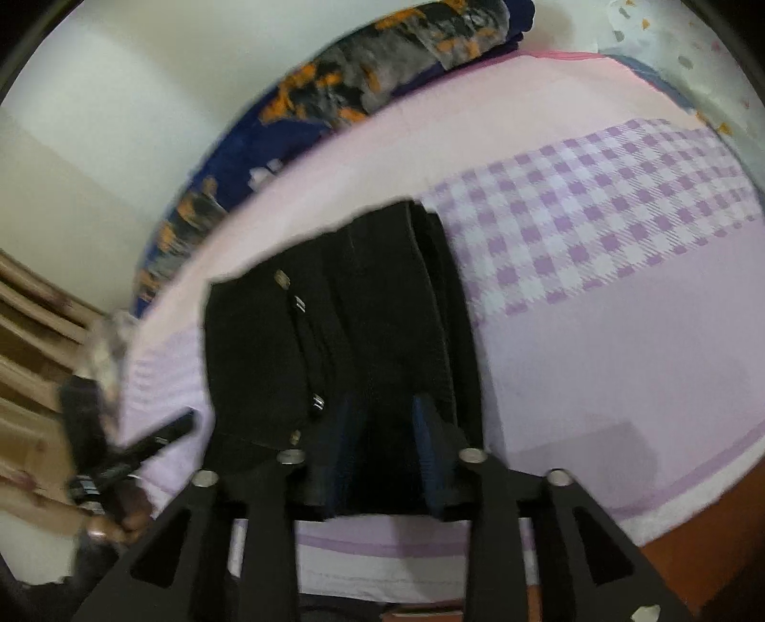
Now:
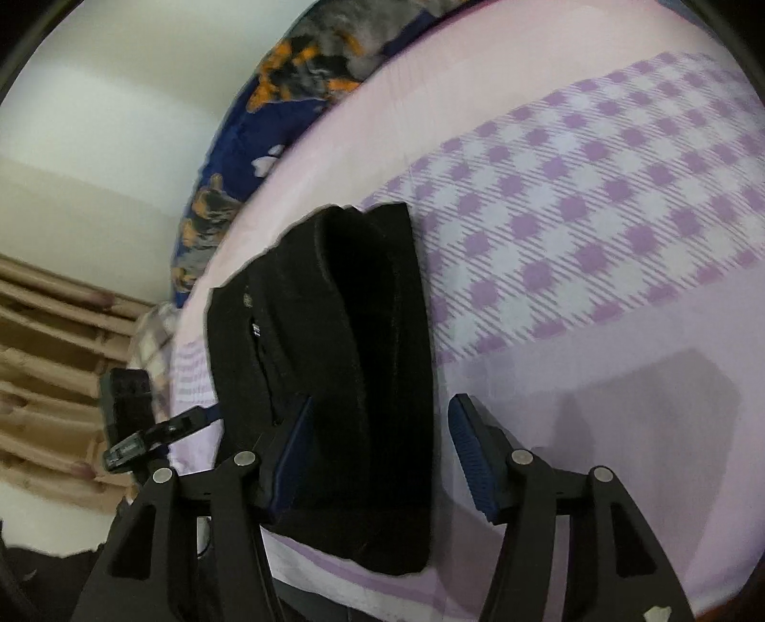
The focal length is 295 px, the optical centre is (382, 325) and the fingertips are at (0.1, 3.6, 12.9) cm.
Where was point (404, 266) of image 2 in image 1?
[444, 257]
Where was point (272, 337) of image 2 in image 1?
[325, 308]
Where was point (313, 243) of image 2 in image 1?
[405, 217]
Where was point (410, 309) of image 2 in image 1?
[453, 288]
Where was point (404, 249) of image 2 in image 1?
[443, 245]
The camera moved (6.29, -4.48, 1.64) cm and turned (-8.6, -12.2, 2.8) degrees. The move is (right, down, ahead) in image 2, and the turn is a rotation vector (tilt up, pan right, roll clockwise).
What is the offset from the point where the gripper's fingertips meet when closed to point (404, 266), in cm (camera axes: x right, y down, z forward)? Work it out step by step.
Same point in image 1: (444, 257)
Lens distortion: small
Corrected for the turn = (444, 257) rotated by (8.6, 12.2, -2.8) degrees = (514, 196)
Disparity in x = 514 − 404 = 110 px
Pixels from centre = 514 − 382 = 132 px
Depth = (focal length × move right − pixels from centre × move ahead) ÷ disparity = (295 × 6.29 − 132 × 1.64) ÷ 110 = (1855.55 − 216.48) ÷ 110 = 1639.07 ÷ 110 = 14.9 cm
Right of the camera = (x − centre x) × depth ÷ focal length = (404 − 382) × 14.9 ÷ 295 = 1.1 cm
Down from the camera = (y − centre y) × depth ÷ focal length = (266 − 325) × 14.9 ÷ 295 = -3.0 cm
Offset = (right, down, depth) − fingertips = (1.1, -3.0, 14.9) − (0.1, 3.6, 12.9) = (1.0, -6.6, 2.0) cm
Is that point where the fingertips would close? no
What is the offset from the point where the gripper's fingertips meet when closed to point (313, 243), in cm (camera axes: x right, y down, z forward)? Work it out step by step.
Same point in image 1: (405, 217)
Lens distortion: small
Corrected for the turn = (405, 217) rotated by (8.6, 12.2, -2.8) degrees = (467, 155)
Disparity in x = 467 − 313 = 154 px
Pixels from centre = 467 − 382 = 85 px
Depth = (focal length × move right − pixels from centre × move ahead) ÷ disparity = (295 × 6.29 − 85 × 1.64) ÷ 154 = (1855.55 − 139.4) ÷ 154 = 1716.15 ÷ 154 = 11.1 cm
Right of the camera = (x − centre x) × depth ÷ focal length = (313 − 382) × 11.1 ÷ 295 = -2.6 cm
Down from the camera = (y − centre y) × depth ÷ focal length = (243 − 325) × 11.1 ÷ 295 = -3.1 cm
Offset = (right, down, depth) − fingertips = (-2.6, -3.1, 11.1) − (0.1, 3.6, 12.9) = (-2.7, -6.7, -1.8) cm
Is that point where the fingertips would close? no
